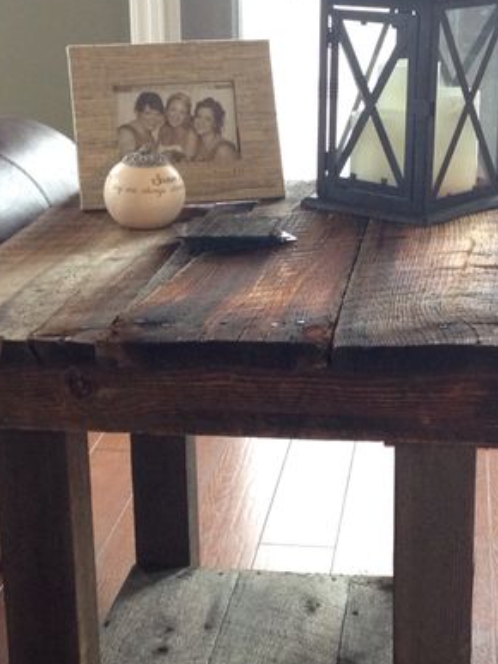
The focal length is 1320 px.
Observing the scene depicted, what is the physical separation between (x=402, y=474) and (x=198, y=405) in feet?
0.66

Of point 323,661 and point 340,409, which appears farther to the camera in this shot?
point 323,661

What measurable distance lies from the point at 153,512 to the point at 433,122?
0.73 m

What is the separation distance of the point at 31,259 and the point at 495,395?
0.57m

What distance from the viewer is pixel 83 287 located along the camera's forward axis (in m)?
1.34

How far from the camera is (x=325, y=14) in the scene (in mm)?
1563

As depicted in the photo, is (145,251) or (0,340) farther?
(145,251)

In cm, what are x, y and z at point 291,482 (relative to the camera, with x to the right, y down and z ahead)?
(8, 28, 246)

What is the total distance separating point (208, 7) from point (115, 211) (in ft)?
6.18

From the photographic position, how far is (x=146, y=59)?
1647 millimetres

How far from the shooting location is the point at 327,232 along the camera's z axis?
4.98ft

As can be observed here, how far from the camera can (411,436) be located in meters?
1.18

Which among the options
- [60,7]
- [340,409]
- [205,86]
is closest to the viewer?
[340,409]

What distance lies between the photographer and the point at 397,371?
116 centimetres

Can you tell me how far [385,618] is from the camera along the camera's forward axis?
1.74 m

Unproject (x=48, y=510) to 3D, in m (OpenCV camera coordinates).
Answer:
(-0.20, 0.18, 1.33)

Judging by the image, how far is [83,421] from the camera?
1.23 m

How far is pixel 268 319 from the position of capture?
1.21 m

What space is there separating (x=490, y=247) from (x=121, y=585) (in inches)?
34.5

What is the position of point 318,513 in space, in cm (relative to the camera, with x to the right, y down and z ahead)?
(12, 32, 233)

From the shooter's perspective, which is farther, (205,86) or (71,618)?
(205,86)

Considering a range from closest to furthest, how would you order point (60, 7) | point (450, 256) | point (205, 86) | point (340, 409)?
1. point (340, 409)
2. point (450, 256)
3. point (205, 86)
4. point (60, 7)

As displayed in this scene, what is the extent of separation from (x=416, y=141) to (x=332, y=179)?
15 centimetres
